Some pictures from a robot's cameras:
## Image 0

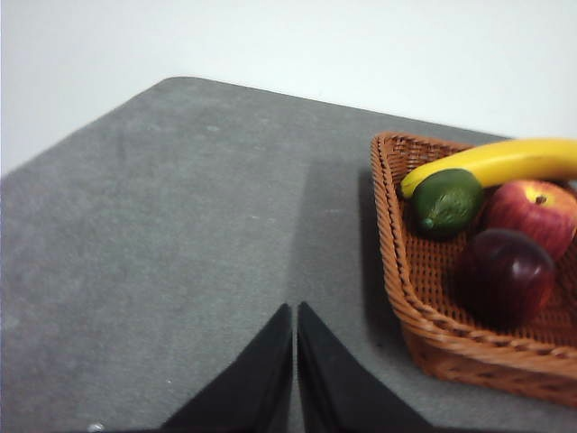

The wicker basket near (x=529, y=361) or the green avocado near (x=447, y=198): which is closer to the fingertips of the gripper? the wicker basket
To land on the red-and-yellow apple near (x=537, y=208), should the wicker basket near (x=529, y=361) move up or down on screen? up
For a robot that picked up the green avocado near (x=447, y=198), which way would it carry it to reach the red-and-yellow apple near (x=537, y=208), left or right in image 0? right
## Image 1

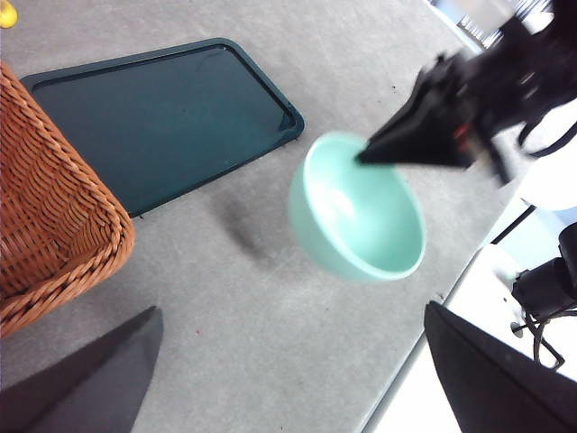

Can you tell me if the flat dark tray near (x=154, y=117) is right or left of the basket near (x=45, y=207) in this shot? right
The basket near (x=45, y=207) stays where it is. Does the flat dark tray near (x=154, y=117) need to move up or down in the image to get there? down
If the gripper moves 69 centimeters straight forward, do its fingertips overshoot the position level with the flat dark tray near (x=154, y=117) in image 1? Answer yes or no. yes
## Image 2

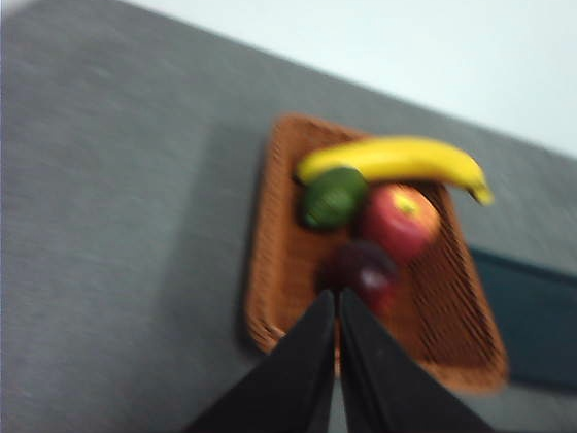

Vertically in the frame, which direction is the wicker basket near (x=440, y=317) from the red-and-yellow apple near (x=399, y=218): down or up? down
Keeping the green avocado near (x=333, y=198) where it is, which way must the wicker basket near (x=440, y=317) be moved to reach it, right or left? left
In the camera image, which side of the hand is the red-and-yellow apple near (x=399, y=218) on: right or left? right
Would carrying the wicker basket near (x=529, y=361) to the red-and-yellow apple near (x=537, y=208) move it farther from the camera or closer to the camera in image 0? farther
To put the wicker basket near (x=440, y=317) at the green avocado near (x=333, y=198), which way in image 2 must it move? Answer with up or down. up
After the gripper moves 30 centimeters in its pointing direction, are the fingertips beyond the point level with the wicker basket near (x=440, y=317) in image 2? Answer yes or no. yes
